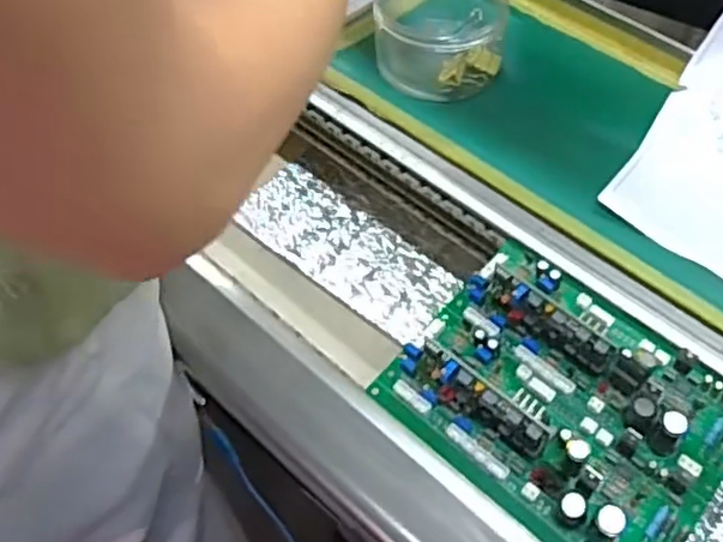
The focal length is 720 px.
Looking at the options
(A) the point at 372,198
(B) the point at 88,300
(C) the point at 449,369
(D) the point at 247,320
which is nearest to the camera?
(B) the point at 88,300

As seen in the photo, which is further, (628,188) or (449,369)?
(628,188)

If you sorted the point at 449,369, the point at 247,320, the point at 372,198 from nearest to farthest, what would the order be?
1. the point at 449,369
2. the point at 247,320
3. the point at 372,198

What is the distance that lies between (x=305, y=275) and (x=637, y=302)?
26.0 centimetres

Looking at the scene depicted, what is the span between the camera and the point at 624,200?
0.45 metres

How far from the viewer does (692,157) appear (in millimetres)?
458

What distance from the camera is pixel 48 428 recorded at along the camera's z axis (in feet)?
1.26

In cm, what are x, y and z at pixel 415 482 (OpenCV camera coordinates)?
(3.0, 10.6, 37.9)

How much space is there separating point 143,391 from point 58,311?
0.356ft

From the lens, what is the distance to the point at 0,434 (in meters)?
0.37

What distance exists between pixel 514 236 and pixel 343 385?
0.459 ft

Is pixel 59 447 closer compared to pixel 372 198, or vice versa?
pixel 59 447

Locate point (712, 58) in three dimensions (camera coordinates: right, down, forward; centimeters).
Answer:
(24.7, -15.0, 46.5)

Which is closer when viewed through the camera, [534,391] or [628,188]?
[534,391]

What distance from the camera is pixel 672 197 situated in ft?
1.48

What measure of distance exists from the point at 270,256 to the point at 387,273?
0.09m

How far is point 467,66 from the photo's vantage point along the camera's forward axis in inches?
20.57

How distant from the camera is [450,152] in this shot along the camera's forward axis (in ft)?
1.58

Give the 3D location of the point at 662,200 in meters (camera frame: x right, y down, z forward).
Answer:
(0.200, -0.046, 0.452)

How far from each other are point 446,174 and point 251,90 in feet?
0.92

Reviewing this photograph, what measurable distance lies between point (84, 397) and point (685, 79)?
1.380 feet

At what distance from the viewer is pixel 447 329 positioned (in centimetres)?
43.0

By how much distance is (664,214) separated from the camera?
447 mm
